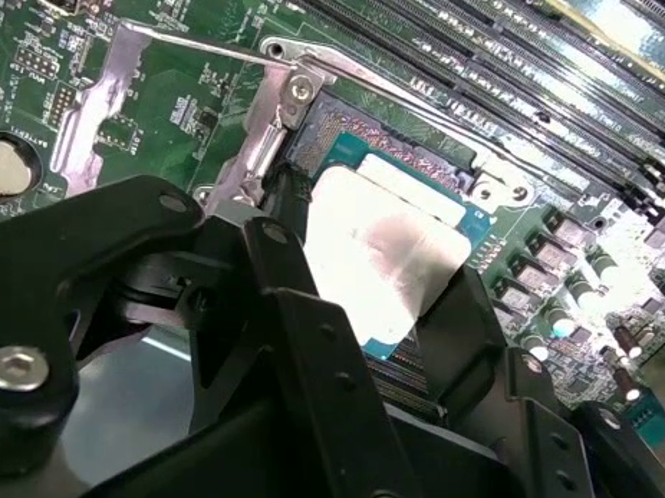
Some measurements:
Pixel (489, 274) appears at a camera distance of 21.3 centimetres.
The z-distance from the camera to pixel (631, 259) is 20.7 centimetres.
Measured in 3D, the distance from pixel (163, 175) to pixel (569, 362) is 17.5 centimetres.
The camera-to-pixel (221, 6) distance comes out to 17.5 centimetres.
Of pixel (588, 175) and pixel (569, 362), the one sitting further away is pixel (569, 362).
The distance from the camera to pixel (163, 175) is 20.1 centimetres.
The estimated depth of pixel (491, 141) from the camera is 18.9 centimetres.
